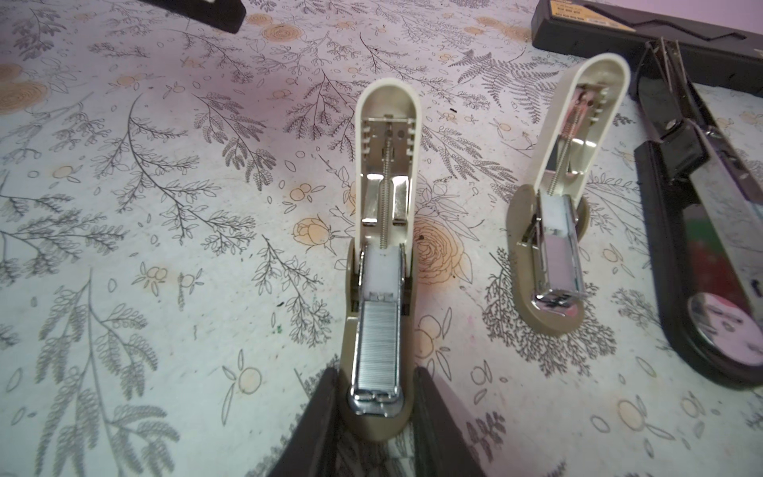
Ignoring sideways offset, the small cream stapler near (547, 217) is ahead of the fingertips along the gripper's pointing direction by 5 centimeters.
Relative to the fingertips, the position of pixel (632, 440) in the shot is lower.
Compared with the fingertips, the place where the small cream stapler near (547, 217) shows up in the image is higher.
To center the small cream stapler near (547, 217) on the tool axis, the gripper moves 8 centimeters right and 4 centimeters up.
